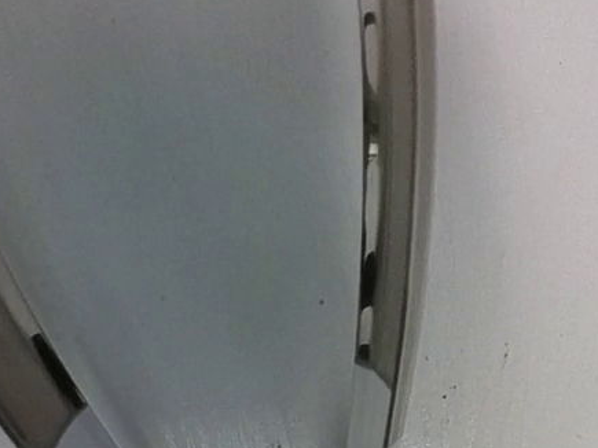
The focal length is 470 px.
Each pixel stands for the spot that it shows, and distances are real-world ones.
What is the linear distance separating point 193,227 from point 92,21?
1.46 inches

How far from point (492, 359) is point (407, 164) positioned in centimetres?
4.8

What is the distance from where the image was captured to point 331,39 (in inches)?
2.76

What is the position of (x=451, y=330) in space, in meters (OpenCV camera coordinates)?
(0.030, 0.021, 0.089)

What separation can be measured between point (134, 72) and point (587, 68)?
8.3 cm

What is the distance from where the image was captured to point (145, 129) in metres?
0.070

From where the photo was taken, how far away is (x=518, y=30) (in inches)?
2.92

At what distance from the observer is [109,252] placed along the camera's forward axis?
0.074 meters

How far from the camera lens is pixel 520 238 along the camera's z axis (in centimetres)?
8.6

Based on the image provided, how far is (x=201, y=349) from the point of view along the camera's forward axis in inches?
3.22

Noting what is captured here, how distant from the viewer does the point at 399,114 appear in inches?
2.96

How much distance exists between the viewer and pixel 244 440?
0.293 ft

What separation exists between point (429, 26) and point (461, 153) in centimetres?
2.2

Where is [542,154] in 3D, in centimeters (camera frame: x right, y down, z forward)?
(4.6, -1.3, 8.1)

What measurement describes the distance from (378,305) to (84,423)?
0.063 m

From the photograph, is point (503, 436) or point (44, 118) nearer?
point (44, 118)

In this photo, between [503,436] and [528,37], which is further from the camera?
[503,436]

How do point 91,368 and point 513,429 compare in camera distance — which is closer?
point 91,368

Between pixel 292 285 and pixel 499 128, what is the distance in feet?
0.152

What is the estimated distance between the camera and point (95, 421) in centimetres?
8.3

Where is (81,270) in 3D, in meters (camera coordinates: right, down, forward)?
(-0.037, 0.008, 0.074)
